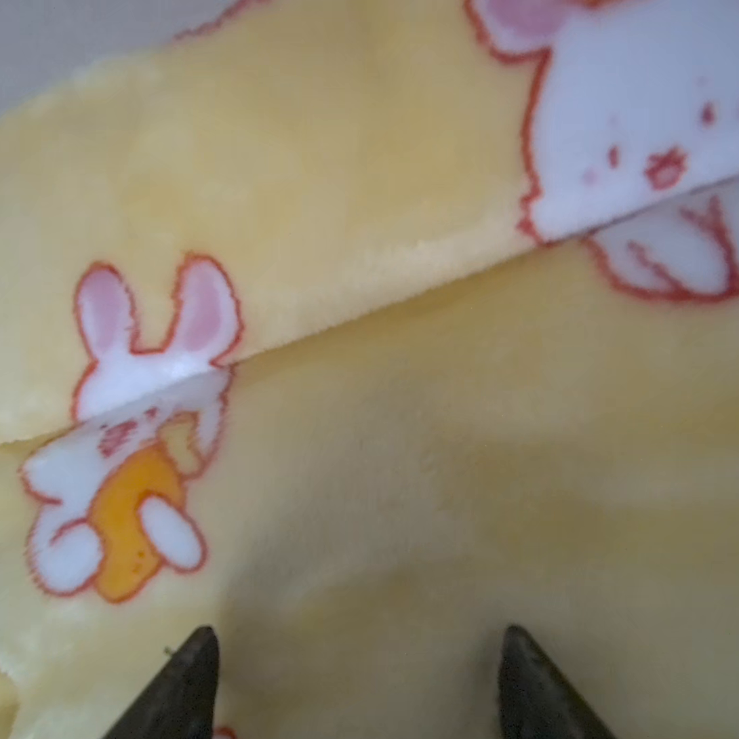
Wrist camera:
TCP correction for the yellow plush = 6 centimetres to the left; 4 centimetres up
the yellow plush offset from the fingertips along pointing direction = 4 centimetres
